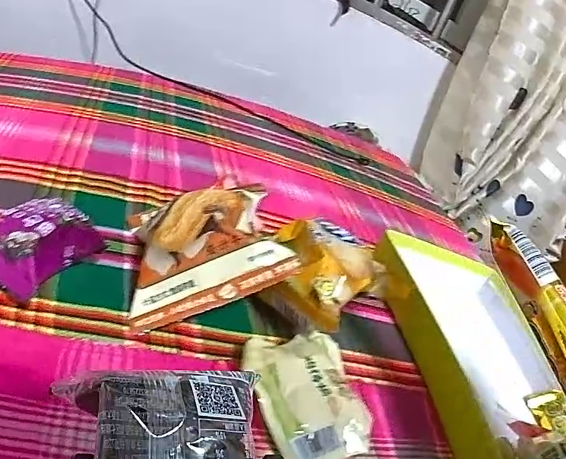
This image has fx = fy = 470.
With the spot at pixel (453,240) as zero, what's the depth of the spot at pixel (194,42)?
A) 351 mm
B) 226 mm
B) 226 mm

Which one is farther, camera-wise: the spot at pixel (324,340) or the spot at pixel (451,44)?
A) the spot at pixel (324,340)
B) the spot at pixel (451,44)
B) the spot at pixel (451,44)

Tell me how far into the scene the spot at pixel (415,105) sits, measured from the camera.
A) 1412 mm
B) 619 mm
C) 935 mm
C) 935 mm

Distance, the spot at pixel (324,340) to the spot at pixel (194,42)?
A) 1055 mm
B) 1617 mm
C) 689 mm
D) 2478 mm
C) 689 mm

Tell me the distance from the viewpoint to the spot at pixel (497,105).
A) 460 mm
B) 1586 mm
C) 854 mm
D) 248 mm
C) 854 mm

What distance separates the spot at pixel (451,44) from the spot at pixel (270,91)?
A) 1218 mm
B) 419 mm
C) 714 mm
B) 419 mm

